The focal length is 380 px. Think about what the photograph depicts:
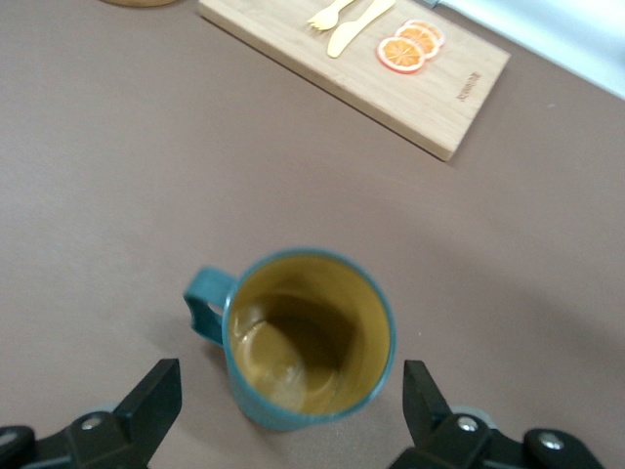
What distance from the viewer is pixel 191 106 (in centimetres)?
35.9

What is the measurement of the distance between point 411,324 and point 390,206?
0.365 ft

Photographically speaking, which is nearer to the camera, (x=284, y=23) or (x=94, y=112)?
(x=94, y=112)

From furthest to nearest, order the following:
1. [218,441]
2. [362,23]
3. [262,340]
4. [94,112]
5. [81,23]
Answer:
[362,23]
[81,23]
[94,112]
[262,340]
[218,441]

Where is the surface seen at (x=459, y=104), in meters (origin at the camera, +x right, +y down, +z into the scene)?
(0.163, -0.152, 0.426)

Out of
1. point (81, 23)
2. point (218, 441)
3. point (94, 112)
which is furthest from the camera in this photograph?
point (81, 23)

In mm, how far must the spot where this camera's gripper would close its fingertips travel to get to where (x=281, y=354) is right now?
93

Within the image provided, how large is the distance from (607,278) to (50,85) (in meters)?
0.549

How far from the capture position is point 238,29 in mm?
418

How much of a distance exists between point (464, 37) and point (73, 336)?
0.552 meters

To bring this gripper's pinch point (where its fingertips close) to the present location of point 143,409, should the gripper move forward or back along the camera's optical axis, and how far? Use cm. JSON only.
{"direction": "back", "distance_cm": 4.6}

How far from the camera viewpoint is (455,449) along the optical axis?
0.304 feet

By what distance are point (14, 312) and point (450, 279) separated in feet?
1.040

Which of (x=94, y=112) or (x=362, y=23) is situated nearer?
(x=94, y=112)

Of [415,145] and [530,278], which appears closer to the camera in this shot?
[530,278]

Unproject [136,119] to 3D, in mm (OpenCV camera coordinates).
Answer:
(-160, -106, 336)

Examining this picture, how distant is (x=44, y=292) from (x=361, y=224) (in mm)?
239

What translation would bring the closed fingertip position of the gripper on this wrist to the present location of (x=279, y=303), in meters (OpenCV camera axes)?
(-0.013, -0.020, 0.085)

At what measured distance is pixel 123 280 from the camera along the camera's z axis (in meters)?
0.262

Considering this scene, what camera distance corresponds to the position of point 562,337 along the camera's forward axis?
12.46 inches

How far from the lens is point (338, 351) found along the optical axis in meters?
0.255

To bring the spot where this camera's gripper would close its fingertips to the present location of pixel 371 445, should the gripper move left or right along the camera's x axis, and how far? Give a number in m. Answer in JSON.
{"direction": "right", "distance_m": 0.046}

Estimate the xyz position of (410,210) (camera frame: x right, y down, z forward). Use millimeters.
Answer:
(88, -26, 351)

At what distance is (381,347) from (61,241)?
233mm

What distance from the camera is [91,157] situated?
306mm

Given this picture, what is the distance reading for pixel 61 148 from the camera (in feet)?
1.001

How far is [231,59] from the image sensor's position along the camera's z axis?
40.7 centimetres
